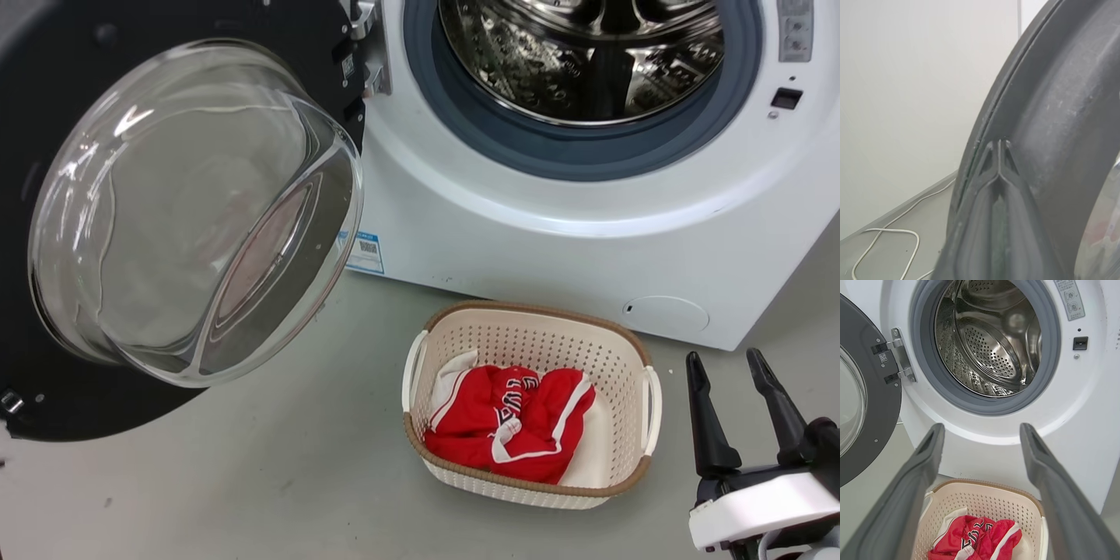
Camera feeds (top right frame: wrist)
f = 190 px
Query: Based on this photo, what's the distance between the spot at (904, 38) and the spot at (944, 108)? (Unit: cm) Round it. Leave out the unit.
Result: 30
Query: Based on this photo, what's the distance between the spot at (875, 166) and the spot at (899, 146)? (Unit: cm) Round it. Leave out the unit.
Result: 11
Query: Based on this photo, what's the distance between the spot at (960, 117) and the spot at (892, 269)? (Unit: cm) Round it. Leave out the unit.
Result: 63
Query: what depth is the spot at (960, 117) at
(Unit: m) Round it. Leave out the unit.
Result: 0.91
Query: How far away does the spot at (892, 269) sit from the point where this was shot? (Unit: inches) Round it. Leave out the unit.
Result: 27
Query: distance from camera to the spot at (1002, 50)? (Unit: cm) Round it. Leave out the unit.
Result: 91
